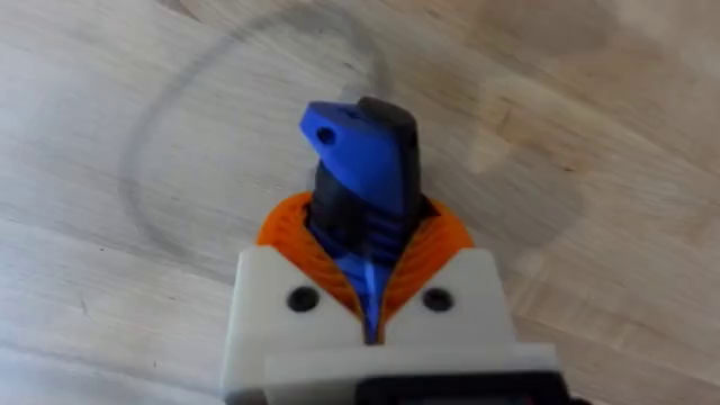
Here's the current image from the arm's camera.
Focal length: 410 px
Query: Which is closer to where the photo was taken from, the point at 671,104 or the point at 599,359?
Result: the point at 671,104
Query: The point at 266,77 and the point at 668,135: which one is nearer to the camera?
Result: the point at 266,77
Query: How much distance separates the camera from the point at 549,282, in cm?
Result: 29.3 centimetres
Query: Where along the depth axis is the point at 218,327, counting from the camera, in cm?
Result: 27.1 centimetres
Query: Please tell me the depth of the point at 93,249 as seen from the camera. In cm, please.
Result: 24.5 centimetres
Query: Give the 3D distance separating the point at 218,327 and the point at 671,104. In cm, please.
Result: 32.6 centimetres
